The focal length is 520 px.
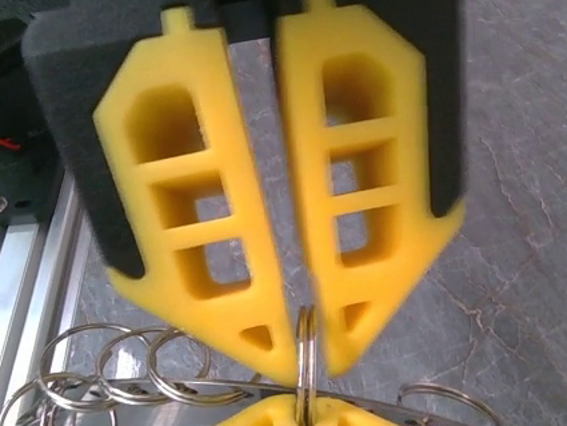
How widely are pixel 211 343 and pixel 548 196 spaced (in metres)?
0.33

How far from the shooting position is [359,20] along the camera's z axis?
0.249 ft

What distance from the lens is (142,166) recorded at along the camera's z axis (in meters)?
0.08

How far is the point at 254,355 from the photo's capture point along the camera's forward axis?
0.09m

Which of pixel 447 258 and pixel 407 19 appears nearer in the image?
pixel 407 19

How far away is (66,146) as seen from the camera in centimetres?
7.8

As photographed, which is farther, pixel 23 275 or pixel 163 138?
pixel 23 275

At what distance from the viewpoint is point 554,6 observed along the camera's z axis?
484mm

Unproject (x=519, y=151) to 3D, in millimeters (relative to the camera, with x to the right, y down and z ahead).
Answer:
(175, -45, 377)

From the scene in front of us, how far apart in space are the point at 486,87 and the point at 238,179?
395mm

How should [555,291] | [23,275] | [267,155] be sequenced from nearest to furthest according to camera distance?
[555,291] → [23,275] → [267,155]

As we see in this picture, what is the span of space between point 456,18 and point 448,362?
0.25 metres

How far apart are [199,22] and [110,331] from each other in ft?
0.90

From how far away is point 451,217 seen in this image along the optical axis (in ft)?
0.28

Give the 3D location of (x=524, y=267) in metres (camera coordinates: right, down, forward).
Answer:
(0.152, 0.034, 0.318)

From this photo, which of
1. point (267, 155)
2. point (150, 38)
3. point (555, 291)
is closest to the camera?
point (150, 38)

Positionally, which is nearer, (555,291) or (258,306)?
(258,306)

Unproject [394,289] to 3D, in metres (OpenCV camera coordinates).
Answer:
(0.019, 0.013, 0.090)

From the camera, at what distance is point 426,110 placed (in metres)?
0.08

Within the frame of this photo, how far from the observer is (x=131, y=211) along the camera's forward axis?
0.08m

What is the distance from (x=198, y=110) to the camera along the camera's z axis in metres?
0.08

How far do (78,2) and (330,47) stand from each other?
0.04 meters
